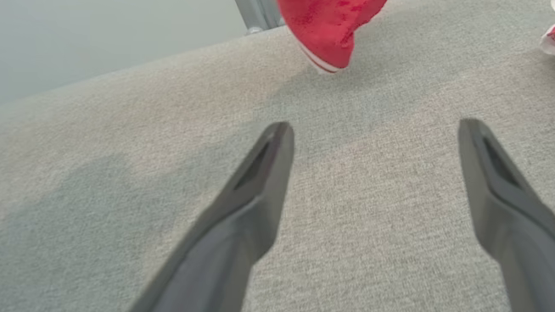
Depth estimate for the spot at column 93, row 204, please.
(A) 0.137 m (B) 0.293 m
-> (B) 0.293 m
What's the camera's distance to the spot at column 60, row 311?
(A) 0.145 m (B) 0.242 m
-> (B) 0.242 m
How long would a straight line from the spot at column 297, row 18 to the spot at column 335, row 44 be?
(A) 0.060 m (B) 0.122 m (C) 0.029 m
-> (C) 0.029 m
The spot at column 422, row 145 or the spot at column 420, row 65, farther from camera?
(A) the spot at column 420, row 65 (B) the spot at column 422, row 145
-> (A) the spot at column 420, row 65
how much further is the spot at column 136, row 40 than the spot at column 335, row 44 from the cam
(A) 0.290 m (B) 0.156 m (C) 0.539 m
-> (C) 0.539 m
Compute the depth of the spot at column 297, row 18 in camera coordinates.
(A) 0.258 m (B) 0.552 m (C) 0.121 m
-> (A) 0.258 m
